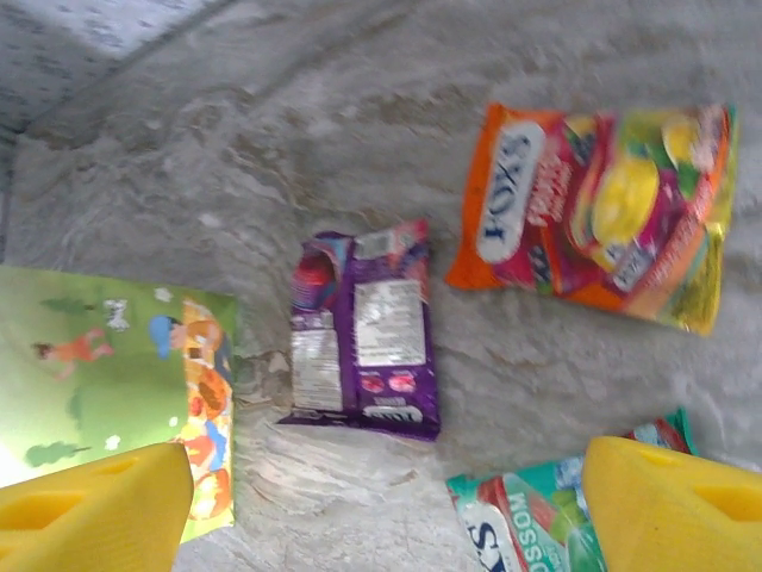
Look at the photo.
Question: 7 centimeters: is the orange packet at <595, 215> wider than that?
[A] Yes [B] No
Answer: A

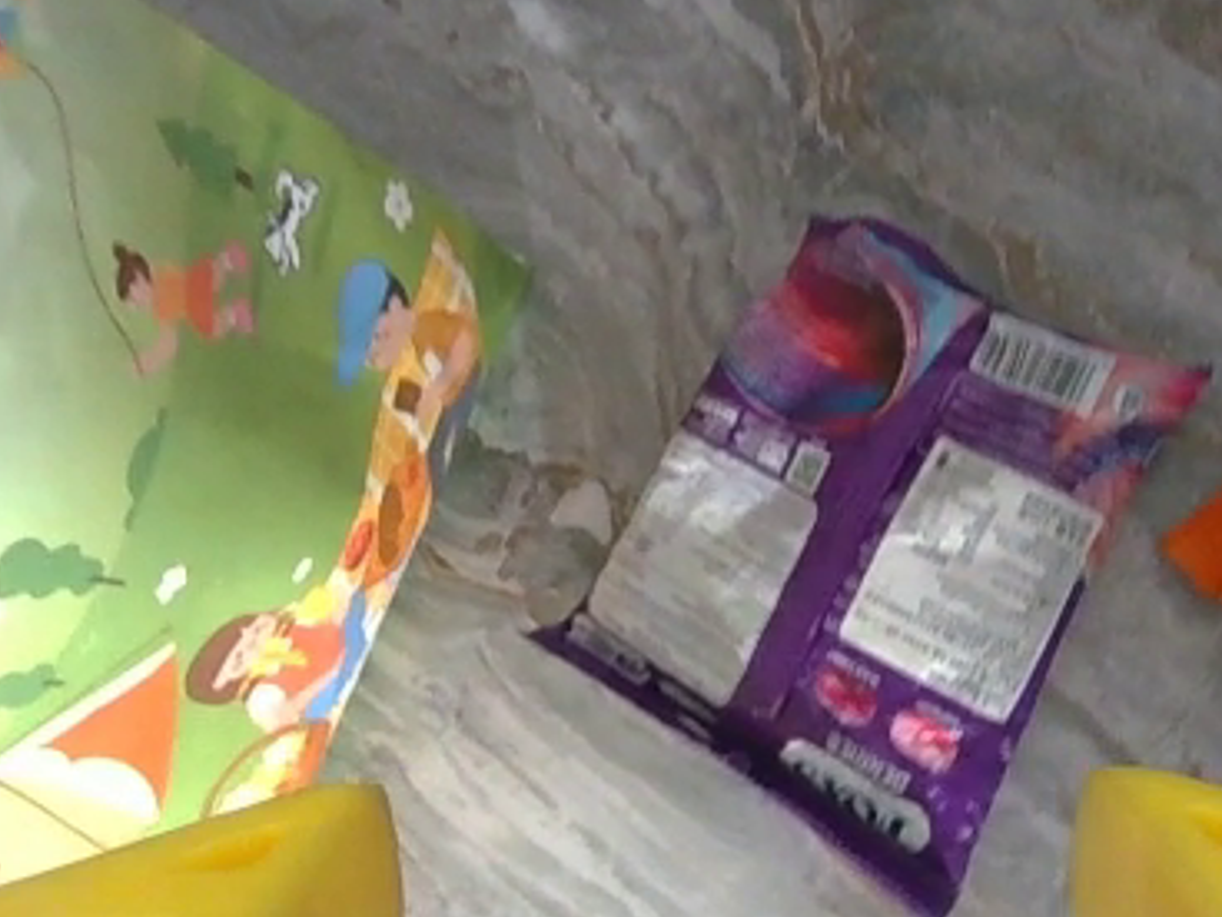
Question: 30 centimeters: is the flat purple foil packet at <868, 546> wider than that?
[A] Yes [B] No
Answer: B

